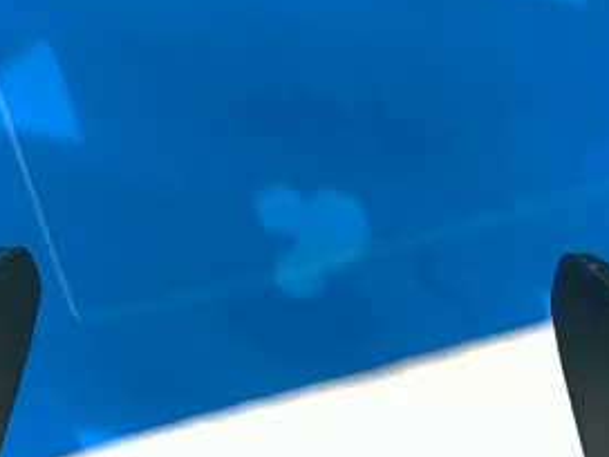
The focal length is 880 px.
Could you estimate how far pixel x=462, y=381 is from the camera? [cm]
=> 29.3
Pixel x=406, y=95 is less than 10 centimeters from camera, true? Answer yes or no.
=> no
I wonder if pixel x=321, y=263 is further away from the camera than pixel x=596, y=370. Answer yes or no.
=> yes
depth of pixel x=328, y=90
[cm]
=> 25.7
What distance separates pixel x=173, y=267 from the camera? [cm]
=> 26.9
